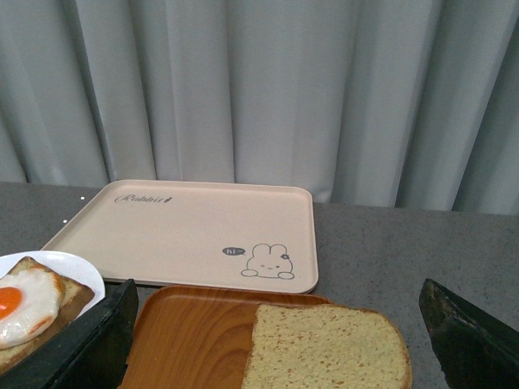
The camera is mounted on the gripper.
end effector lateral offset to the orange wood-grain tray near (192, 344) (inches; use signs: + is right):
-2.5
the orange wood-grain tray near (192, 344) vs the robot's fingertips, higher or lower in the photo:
lower
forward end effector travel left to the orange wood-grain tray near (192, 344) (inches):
6.4
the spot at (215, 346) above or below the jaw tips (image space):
below
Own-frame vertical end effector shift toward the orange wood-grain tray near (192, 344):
down
